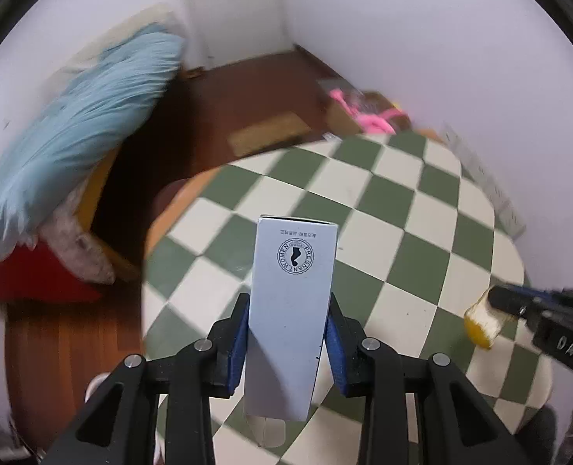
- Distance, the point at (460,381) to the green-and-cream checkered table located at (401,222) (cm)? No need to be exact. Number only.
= 30
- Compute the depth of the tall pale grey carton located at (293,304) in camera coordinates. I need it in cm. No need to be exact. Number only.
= 10
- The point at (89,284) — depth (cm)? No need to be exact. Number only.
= 63
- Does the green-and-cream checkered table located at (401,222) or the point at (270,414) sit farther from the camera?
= green-and-cream checkered table located at (401,222)
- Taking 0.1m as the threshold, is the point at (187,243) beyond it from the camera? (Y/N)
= Y.
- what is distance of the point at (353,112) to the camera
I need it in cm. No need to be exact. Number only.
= 95
